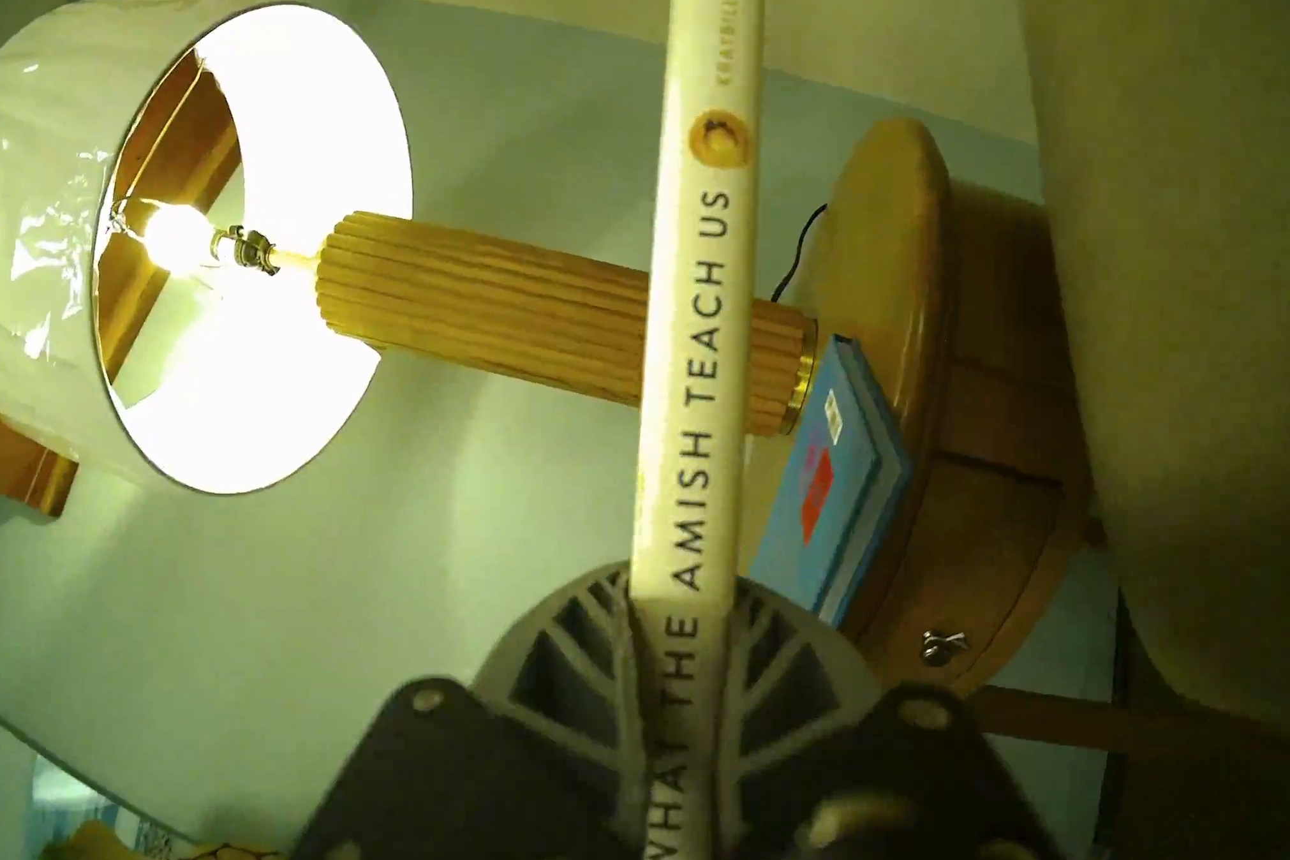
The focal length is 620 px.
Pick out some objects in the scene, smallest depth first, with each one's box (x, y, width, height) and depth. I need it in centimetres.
blue book: [748, 337, 160, 277], 29.0 cm
wooden nightstand: [743, 119, 347, 575], 30.1 cm

